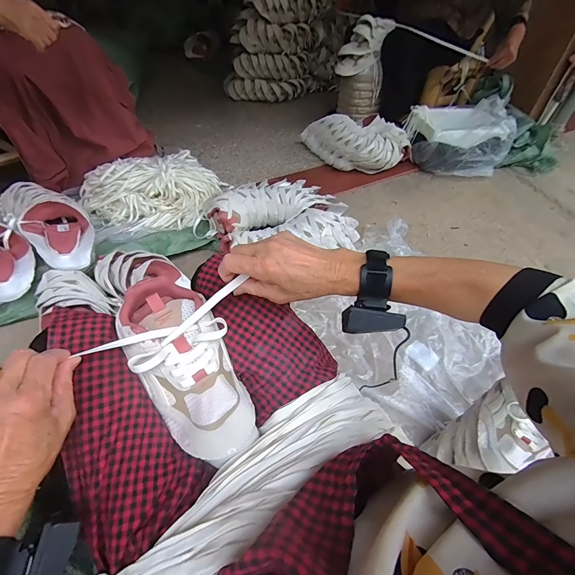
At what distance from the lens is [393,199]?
4.074 ft

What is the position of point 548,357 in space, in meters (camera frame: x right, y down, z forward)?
(0.221, 0.059, 0.269)

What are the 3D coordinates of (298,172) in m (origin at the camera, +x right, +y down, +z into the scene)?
(0.046, -0.490, 1.348)

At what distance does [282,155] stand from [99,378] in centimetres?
126.1

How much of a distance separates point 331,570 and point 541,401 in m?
0.219

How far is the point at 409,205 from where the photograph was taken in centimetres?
122.6

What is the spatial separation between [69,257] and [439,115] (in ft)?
4.820

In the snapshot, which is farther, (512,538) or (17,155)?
(17,155)

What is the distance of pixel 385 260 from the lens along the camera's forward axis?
1.175 ft

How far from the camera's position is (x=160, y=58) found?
2.042 m

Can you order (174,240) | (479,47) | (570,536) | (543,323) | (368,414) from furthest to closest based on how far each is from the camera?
(479,47)
(174,240)
(368,414)
(543,323)
(570,536)

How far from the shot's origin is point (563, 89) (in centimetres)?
142.2

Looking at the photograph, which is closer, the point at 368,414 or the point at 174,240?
the point at 368,414

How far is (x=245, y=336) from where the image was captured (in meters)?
0.409

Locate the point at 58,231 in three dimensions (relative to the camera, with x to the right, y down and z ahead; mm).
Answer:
(-622, -151, 864)

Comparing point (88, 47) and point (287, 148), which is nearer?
point (88, 47)

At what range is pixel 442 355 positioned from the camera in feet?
2.851

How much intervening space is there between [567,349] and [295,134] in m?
1.619

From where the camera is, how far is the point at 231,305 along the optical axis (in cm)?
42.3

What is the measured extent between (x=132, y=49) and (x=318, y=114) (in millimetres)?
1227

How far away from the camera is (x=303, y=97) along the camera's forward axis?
1902 mm

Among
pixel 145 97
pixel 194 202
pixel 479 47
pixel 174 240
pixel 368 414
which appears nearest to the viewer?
pixel 368 414
